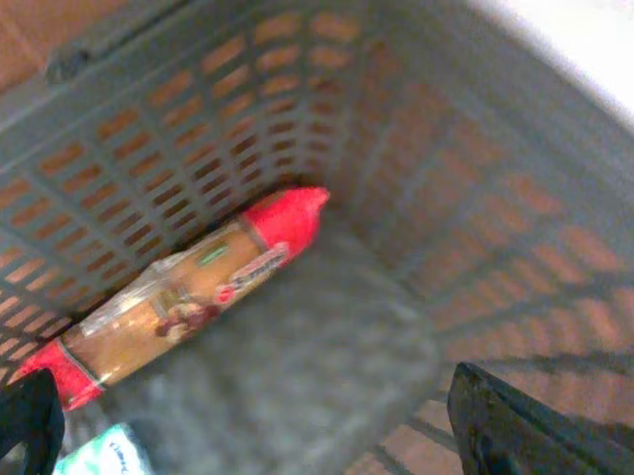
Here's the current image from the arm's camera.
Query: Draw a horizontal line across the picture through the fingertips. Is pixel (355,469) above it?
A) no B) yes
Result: A
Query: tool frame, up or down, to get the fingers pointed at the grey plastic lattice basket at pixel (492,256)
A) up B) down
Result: B
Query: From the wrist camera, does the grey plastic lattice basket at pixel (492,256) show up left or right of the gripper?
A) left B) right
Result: B
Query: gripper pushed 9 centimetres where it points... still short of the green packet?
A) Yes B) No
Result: A
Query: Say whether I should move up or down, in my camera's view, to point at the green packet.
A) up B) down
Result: B
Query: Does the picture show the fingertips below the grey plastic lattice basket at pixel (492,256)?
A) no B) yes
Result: B
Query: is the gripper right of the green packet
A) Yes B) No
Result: A
